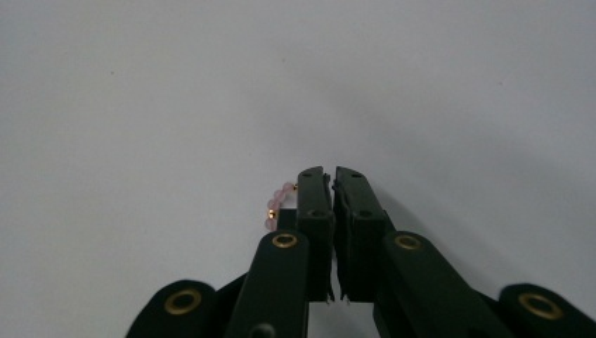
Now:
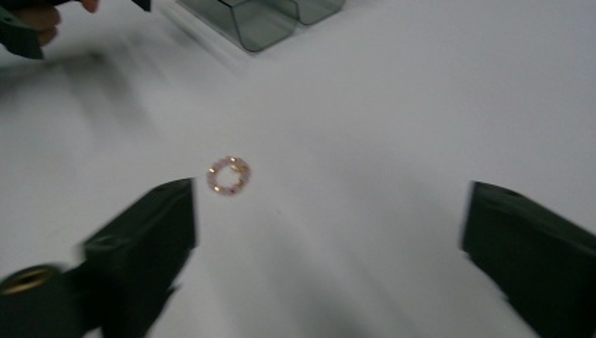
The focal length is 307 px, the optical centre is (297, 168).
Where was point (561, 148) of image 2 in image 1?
out of view
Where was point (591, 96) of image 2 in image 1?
out of view
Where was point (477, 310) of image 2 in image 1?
[282, 130]
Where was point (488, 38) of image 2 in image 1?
out of view
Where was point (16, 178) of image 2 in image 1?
out of view
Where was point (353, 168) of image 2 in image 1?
[190, 24]
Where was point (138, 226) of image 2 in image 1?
on the gripper
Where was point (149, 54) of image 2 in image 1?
out of view
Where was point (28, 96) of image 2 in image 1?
out of view
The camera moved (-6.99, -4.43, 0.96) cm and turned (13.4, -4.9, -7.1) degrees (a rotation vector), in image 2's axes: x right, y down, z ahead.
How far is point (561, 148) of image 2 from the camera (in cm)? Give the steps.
Match in image 1: out of view, so can't triangulate
Depth ≈ 16.6 cm
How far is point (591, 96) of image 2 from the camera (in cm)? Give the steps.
Match in image 1: out of view, so can't triangulate
Depth ≈ 18.5 cm
